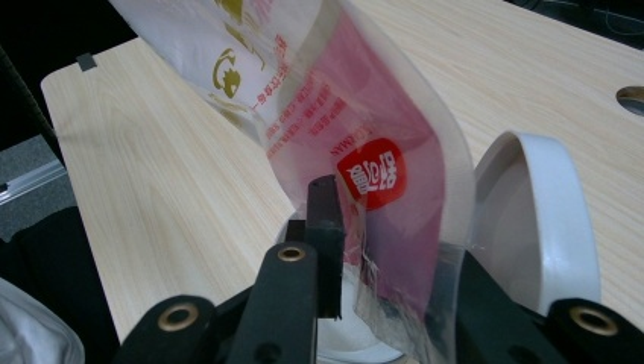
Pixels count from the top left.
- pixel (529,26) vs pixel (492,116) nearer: pixel (492,116)
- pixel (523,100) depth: 0.35 m
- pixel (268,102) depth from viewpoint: 0.13 m
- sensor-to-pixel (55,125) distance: 0.40 m
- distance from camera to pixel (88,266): 0.38 m
